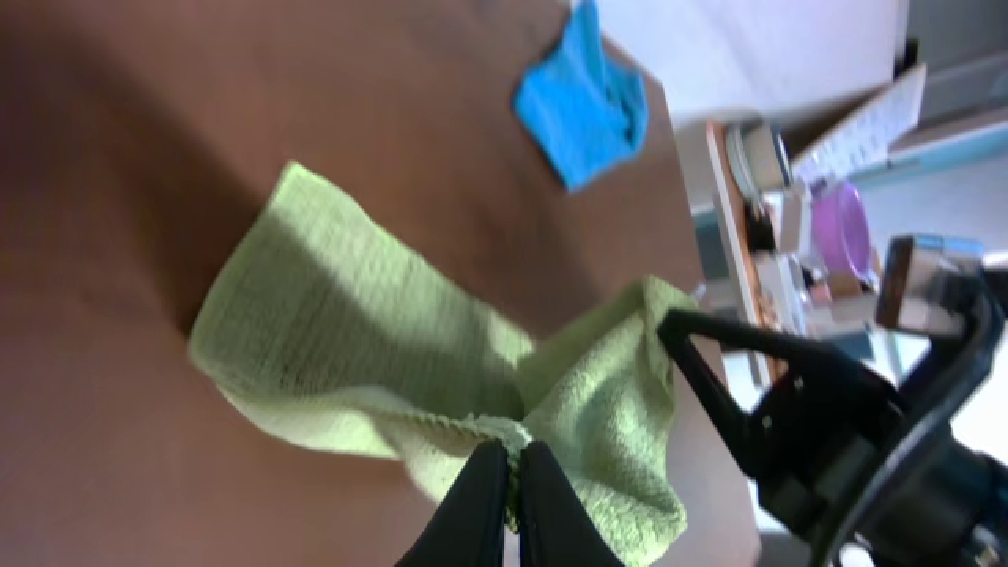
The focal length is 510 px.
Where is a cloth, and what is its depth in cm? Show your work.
Pixel: (578, 101)
Endpoints: (552, 53), (620, 160)
Size in the image = √((620 - 552)² + (160 - 53)²) = 127 px
True size ≈ 13.5 cm
Depth = focal length · true size / size in the image = 510 · 13.5 / 127 = 54.2 cm
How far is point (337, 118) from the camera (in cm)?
30.1
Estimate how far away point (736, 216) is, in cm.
114.4
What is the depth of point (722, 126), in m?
1.182
